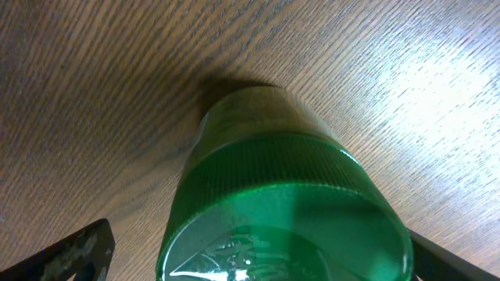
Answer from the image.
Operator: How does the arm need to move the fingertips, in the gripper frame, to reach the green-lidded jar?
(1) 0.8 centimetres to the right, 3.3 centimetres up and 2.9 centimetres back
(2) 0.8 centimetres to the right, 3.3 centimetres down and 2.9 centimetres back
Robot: (1) 0.8 centimetres to the right, 3.3 centimetres up and 2.9 centimetres back
